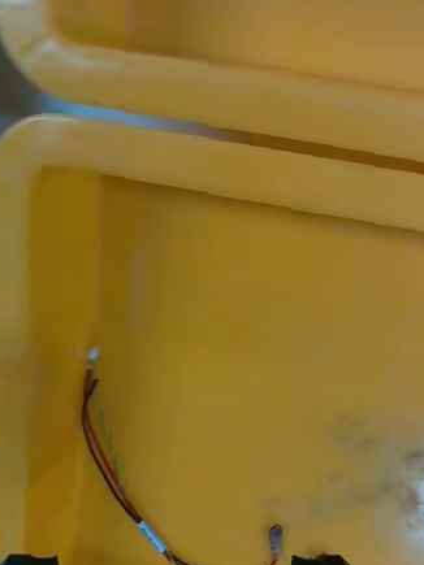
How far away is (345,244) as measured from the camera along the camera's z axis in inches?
8.50

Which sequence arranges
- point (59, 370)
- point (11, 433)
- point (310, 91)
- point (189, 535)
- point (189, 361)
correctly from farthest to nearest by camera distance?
point (189, 535), point (189, 361), point (59, 370), point (11, 433), point (310, 91)

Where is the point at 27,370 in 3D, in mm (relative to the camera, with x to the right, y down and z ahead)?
(-65, 31, 177)

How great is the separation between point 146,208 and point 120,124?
74 millimetres

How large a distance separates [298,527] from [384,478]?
0.053 metres

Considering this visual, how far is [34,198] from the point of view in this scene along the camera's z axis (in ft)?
0.516

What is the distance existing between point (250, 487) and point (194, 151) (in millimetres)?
183

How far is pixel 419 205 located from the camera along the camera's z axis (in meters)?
0.145

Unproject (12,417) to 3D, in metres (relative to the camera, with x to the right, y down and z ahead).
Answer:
(-0.074, 0.050, 0.184)

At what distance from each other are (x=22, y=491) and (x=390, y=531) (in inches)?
7.26

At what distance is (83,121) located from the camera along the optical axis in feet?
0.481

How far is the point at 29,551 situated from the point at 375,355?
0.575 ft

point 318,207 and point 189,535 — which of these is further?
point 189,535

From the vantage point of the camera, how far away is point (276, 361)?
0.771ft

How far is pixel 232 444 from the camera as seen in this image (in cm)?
25.1

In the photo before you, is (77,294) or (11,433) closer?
(11,433)

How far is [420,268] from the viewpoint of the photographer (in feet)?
0.709

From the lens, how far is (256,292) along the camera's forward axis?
0.226m

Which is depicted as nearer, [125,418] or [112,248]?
[112,248]

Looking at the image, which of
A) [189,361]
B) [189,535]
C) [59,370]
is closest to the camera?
[59,370]

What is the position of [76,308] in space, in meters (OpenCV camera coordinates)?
(-0.058, 0.011, 0.215)

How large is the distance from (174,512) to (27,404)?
0.417ft

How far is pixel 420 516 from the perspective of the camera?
25.4 cm
